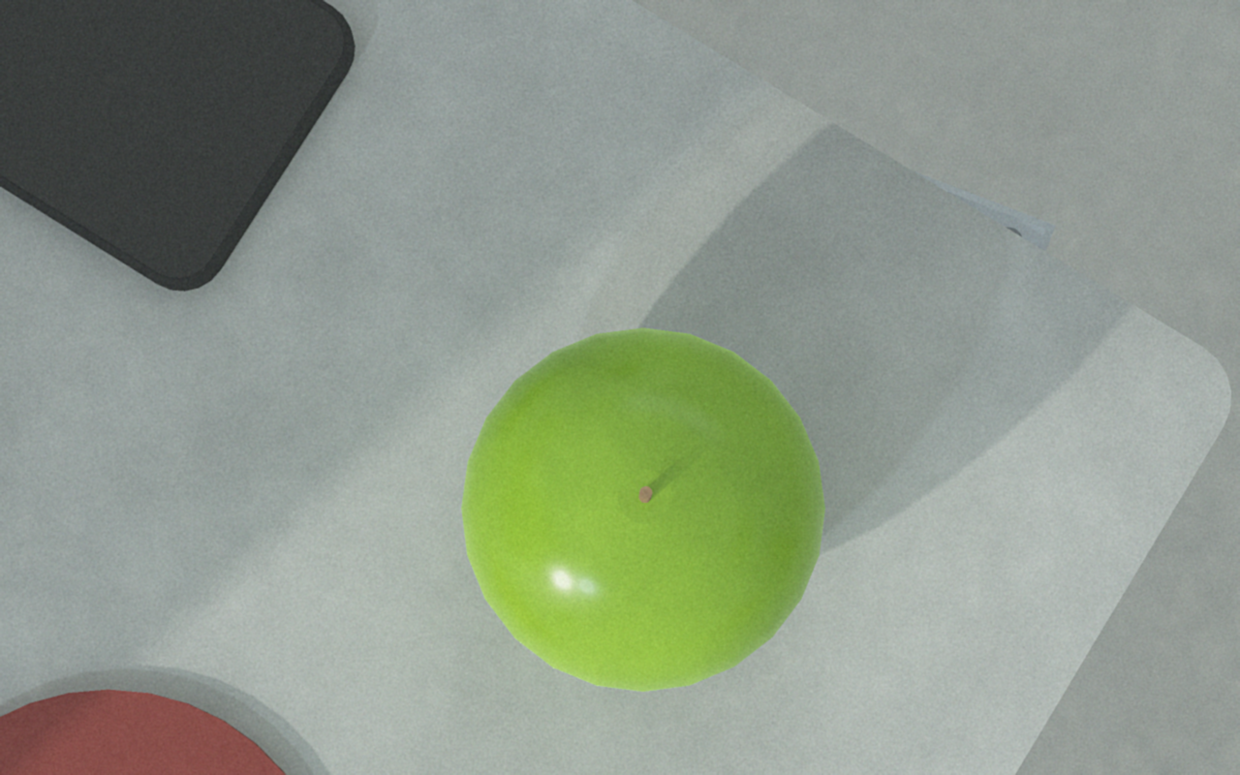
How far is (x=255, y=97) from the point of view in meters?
0.679

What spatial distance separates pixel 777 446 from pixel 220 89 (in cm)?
15.5

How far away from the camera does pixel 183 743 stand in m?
0.667

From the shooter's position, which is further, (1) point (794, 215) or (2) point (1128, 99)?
(2) point (1128, 99)

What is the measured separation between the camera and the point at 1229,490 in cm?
131.5

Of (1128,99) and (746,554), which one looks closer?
(746,554)

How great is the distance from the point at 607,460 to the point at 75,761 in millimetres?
146

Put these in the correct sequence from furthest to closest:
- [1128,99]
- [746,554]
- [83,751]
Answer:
[1128,99] → [83,751] → [746,554]

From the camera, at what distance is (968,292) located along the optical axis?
683 millimetres

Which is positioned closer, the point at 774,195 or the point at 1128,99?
the point at 774,195

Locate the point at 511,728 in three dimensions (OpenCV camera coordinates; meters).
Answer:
(-0.024, 0.075, 0.672)

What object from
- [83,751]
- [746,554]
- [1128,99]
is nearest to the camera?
[746,554]

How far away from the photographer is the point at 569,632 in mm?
617

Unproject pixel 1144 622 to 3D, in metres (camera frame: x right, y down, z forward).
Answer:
(0.225, 0.101, 1.308)

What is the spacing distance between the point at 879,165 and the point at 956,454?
67mm

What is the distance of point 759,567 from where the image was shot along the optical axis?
61.5cm

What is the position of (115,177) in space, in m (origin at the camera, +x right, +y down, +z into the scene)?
(-0.112, -0.046, 0.677)

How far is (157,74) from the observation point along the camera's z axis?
2.230 feet

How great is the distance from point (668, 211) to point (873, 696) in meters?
0.117

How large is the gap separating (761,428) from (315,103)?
13.4cm

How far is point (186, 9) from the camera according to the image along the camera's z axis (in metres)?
0.681

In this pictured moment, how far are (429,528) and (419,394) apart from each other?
0.030 metres

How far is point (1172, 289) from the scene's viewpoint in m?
1.325
